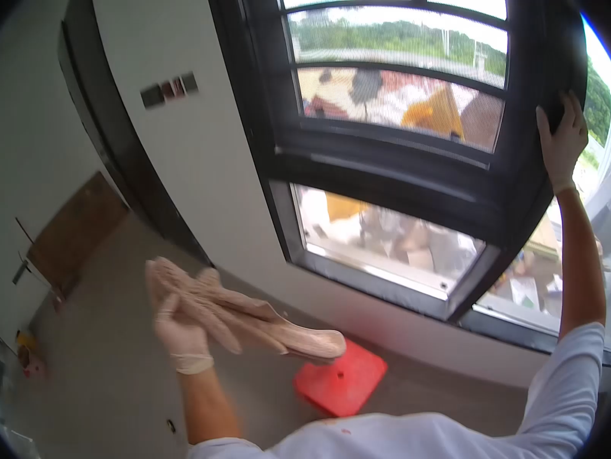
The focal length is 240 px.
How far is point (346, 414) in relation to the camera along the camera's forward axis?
0.625 m

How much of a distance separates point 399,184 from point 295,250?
522 mm

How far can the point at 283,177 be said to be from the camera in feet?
2.050

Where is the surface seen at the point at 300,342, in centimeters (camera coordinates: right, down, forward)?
(-1.1, 30.4, 58.1)

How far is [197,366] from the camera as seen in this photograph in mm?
269

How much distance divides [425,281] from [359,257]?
282mm

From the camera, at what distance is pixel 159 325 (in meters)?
0.259

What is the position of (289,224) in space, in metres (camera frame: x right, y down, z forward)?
(-0.057, -0.019, 0.823)

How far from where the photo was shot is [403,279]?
80.3cm

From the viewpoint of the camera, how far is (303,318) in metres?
1.258

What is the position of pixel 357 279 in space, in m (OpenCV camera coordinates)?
(0.188, 0.181, 0.827)

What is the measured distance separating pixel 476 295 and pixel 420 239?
567 millimetres

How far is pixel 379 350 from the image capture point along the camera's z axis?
107.8cm

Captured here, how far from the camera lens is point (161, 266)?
0.914 ft

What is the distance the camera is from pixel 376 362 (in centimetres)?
73.3
